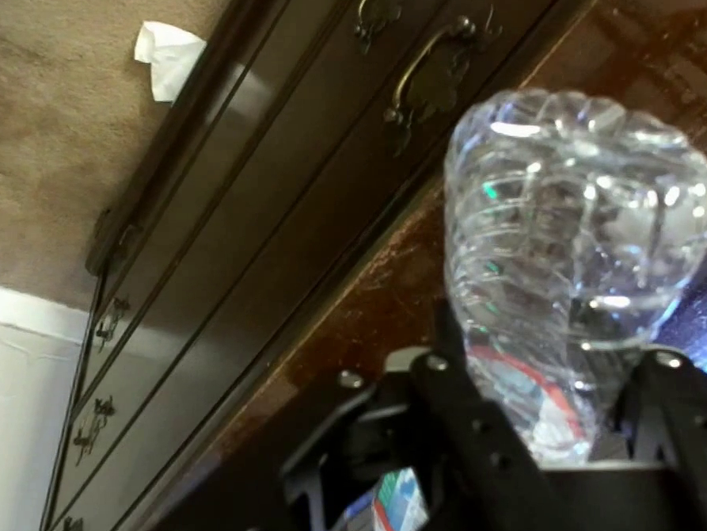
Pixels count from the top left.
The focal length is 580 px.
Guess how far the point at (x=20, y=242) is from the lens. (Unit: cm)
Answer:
roughly 117.6 cm
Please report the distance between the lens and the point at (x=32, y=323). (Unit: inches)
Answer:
roughly 49.0 in
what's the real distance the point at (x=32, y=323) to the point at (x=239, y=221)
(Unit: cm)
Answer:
roughly 90.7 cm
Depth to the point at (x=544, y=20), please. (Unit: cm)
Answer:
roughly 23.9 cm
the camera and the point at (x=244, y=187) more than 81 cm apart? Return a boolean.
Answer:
false
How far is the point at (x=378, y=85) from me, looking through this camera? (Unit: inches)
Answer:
roughly 15.5 in
